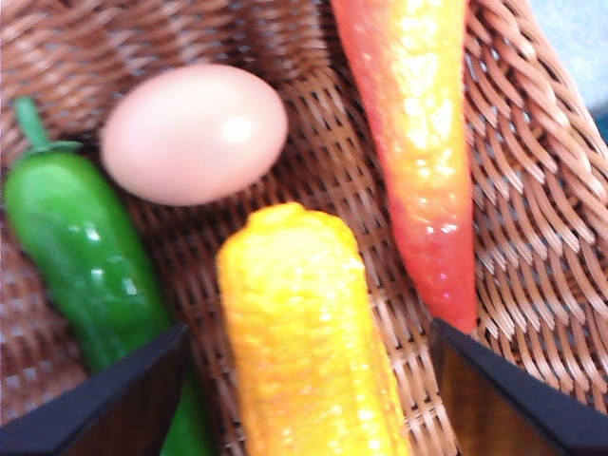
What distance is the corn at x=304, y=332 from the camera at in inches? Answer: 4.4
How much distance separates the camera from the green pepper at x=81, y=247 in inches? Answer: 5.2
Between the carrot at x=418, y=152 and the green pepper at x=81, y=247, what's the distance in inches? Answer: 4.2
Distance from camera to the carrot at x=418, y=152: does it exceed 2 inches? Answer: Yes.
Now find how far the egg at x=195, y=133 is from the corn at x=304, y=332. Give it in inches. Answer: 2.6
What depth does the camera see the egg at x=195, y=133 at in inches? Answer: 5.1
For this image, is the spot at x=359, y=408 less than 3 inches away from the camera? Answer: No.
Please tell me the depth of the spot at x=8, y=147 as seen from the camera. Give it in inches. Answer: 5.6
